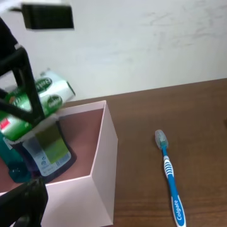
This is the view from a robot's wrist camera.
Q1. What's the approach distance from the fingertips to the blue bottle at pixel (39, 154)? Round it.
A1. Approx. 20 centimetres.

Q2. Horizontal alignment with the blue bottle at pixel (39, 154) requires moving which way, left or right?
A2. Left.

